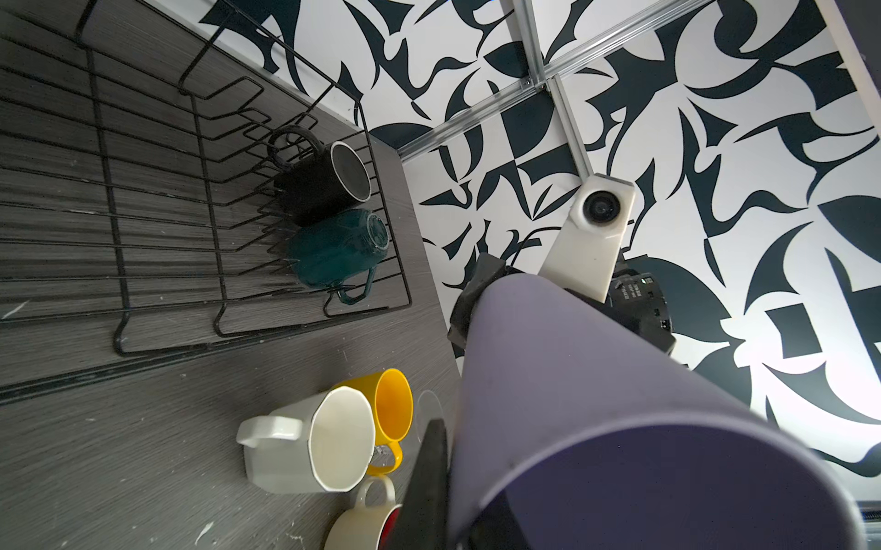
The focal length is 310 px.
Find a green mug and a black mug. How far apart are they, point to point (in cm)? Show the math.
Green mug: at (341, 247), depth ~ 37.5 cm
Black mug: at (326, 184), depth ~ 38.8 cm
Gap across the image ~ 7.9 cm
Depth gap = 38.8 - 37.5 = 1.3 cm
Total distance = sqrt(gap across the image**2 + depth gap**2) = sqrt(7.9**2 + 1.3**2) = 8.0 cm
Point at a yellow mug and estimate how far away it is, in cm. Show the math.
Location: (371, 384)
Edges: (367, 375), (401, 462)
Apparent size = sqrt((401 - 367)**2 + (462 - 375)**2) = 93 px
Real size ~ 11.6 cm
Depth = focal length * real size / apparent size = 310 * 11.6 / 93 = 38.7 cm
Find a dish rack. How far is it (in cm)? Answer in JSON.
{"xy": [145, 226], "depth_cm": 28.6}
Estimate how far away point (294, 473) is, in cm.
26.5
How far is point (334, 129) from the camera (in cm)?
63.1
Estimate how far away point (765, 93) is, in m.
0.66
